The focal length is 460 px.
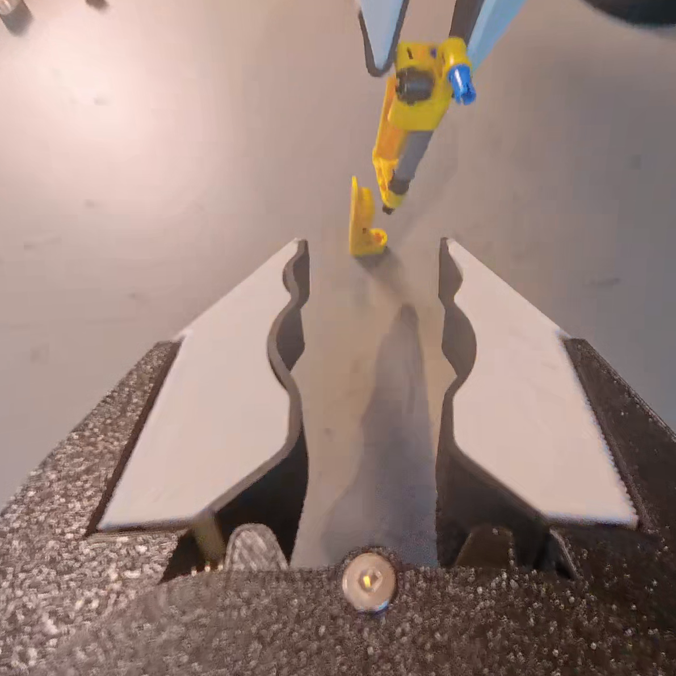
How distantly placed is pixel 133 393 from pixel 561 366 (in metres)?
0.08

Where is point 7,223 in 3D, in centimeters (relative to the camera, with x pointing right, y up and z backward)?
(-12.9, 4.7, -19.2)

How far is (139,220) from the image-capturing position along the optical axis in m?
0.19

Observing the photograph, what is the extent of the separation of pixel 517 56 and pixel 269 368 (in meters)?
0.23

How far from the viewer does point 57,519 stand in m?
0.07

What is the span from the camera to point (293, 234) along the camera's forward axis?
192mm

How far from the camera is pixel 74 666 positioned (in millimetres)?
52

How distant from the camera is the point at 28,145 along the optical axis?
202mm

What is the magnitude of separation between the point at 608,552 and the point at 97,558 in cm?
6.5

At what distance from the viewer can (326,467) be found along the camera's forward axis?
6.59 inches

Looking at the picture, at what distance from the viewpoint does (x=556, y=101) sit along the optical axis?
212 millimetres

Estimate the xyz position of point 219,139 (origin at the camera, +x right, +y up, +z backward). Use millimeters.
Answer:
(-52, 90, -204)

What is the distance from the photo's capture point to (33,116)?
20.6cm

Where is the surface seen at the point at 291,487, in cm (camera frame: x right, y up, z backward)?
(-0.7, -2.3, -7.5)

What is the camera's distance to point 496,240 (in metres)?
0.19
